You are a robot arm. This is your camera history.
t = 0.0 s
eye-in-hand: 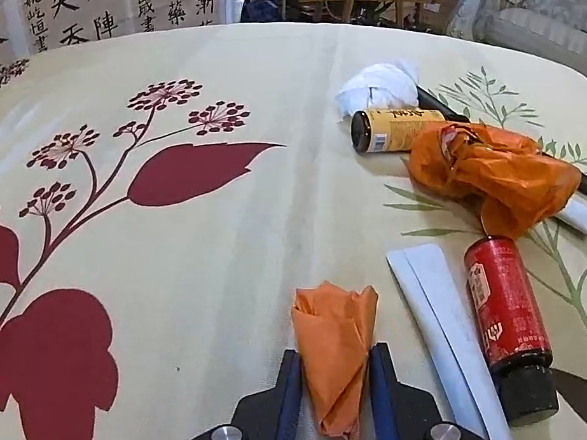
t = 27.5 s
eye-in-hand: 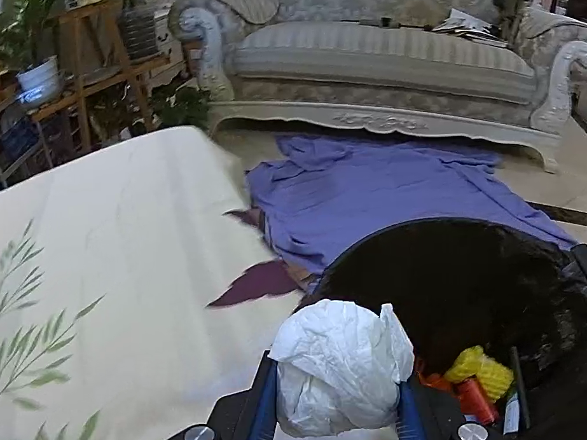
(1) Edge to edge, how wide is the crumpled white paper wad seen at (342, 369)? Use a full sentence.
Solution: From the image, the width of the crumpled white paper wad seen at (342, 369) is estimated at 0.038 m.
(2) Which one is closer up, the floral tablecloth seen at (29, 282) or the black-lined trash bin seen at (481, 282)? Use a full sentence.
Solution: Comparing how far the floral tablecloth seen at (29, 282) and the black-lined trash bin seen at (481, 282) are from the camera, the nearer is the floral tablecloth.
